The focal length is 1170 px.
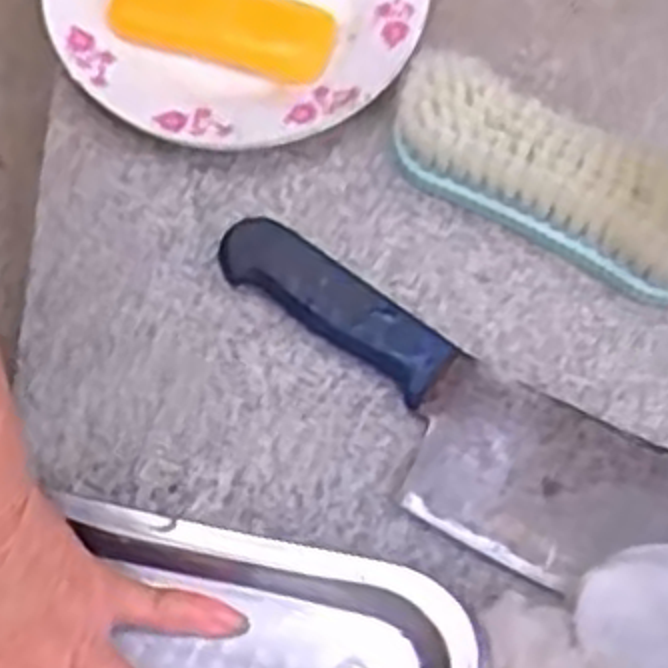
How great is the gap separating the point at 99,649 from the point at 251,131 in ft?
0.758

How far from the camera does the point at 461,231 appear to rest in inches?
20.73

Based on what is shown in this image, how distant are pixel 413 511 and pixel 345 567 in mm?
41

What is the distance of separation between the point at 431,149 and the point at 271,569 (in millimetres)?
191

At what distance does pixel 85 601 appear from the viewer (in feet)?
1.436

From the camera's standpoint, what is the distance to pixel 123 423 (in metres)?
0.489

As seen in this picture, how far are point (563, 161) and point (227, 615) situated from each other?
0.231 meters

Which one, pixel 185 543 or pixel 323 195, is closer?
pixel 185 543

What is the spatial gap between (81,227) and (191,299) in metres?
0.060

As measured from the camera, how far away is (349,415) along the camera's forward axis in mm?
494

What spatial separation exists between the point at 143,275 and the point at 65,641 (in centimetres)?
16.4

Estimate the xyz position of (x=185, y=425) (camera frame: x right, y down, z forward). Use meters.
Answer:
(-0.063, 0.038, 0.490)

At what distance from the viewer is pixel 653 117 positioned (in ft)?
1.744

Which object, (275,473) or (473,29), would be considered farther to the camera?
(473,29)

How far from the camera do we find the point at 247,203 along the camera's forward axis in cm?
53.0

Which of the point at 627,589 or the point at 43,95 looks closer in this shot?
the point at 627,589

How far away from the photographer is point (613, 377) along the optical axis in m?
0.502

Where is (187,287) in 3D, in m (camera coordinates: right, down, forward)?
(-0.064, -0.020, 0.512)

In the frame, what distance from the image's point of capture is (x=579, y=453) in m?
0.484

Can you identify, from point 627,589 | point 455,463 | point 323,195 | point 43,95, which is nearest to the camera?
point 627,589

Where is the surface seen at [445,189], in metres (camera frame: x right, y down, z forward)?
(0.048, -0.063, 0.522)

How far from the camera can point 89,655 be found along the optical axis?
17.02 inches

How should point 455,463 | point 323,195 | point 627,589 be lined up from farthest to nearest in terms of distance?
point 323,195, point 455,463, point 627,589
